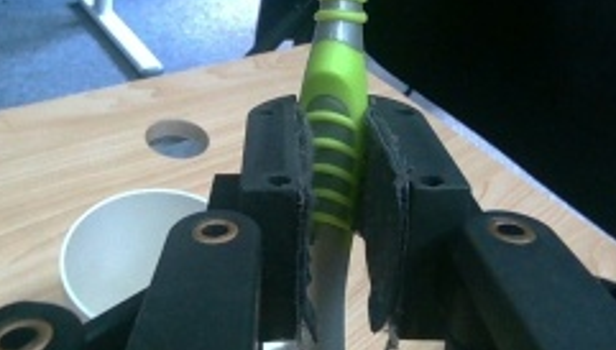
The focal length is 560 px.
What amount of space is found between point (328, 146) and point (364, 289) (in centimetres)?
27.8

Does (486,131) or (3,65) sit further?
(3,65)

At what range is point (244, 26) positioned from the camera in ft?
6.467

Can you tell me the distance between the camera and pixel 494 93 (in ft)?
4.323

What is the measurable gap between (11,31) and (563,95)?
1.509 meters

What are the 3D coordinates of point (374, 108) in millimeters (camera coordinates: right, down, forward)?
(12, -12, 104)

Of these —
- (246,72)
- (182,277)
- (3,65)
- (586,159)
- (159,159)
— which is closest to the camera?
(182,277)

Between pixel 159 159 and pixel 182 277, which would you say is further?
pixel 159 159

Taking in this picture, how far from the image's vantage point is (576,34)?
114.8cm

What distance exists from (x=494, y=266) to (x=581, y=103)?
4.112ft

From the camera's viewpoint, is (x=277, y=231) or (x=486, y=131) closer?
(x=277, y=231)

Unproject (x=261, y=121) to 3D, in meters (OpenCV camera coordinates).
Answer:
(-0.008, -0.010, 0.098)

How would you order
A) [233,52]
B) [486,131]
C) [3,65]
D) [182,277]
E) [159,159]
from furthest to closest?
1. [233,52]
2. [3,65]
3. [486,131]
4. [159,159]
5. [182,277]

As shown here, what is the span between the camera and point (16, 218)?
13.27 inches

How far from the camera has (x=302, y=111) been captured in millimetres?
102

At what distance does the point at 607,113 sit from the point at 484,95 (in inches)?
10.79

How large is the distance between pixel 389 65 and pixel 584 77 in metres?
0.509

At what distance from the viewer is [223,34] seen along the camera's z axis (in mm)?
1885

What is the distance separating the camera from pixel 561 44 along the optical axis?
1.176m

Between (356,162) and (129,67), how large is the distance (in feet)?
5.341

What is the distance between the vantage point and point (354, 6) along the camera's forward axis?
105 mm

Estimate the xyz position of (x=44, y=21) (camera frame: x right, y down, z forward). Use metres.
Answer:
(-0.836, -0.485, 1.682)

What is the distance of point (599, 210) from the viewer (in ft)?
4.014
